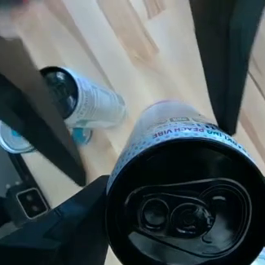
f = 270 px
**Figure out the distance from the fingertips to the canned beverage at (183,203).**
approx. 2.1 cm

